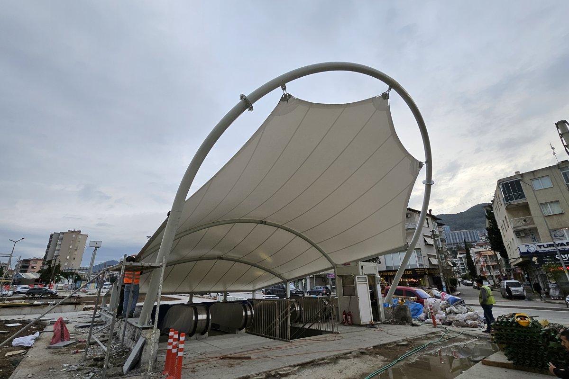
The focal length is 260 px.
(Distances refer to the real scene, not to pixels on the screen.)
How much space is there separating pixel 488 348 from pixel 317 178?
623cm

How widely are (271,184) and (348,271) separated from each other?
632 cm

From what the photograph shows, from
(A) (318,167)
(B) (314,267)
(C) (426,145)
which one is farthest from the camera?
(B) (314,267)

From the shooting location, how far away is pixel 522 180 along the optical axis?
27.7 metres

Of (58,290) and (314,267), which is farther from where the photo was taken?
(58,290)

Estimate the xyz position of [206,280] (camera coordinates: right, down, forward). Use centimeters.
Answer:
(-439, 514, 1467)

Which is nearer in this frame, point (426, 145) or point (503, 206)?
point (426, 145)

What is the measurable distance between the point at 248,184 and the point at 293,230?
4.34 metres

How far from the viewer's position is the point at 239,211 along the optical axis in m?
8.96

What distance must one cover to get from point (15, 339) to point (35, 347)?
172cm

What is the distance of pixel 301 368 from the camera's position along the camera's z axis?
5.21 meters

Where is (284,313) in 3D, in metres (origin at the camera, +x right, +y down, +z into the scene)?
(0.01, 4.03, 8.42)

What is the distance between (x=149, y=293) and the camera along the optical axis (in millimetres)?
5582

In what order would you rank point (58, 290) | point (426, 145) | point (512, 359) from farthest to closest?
point (58, 290) → point (426, 145) → point (512, 359)

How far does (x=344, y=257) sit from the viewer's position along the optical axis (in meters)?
11.9

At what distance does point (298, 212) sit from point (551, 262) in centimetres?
2727

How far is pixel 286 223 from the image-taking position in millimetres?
10430

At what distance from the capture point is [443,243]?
54.2 meters

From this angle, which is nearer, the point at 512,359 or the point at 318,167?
the point at 512,359

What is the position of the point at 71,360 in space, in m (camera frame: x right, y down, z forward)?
(-4.89, 3.92, 5.94)

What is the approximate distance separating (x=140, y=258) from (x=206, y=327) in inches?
137

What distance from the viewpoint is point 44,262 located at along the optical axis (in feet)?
261

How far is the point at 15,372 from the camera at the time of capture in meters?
4.97
